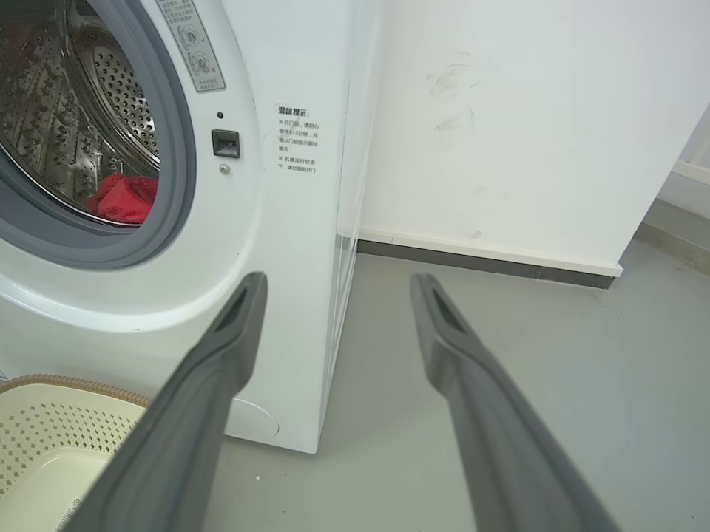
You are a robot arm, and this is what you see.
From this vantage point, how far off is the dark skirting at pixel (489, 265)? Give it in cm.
99.8
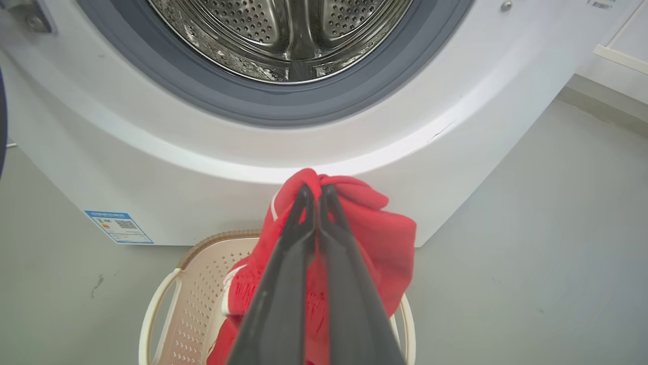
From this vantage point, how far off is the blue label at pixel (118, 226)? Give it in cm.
40.5
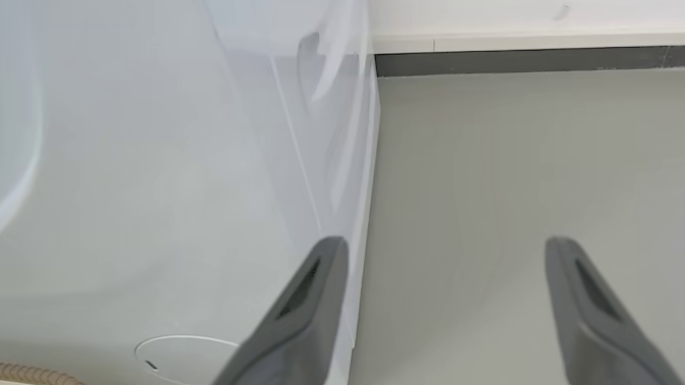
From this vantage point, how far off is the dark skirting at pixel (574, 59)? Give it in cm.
82.0
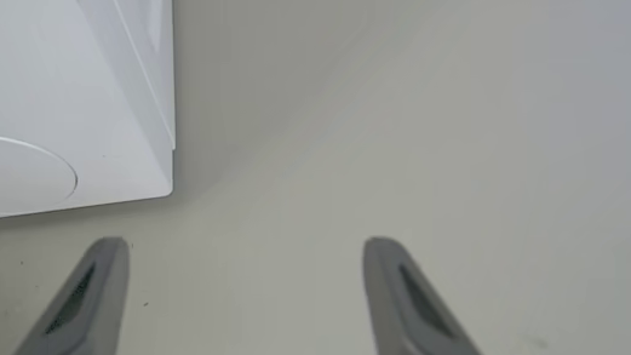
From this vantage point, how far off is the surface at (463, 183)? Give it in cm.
46.6
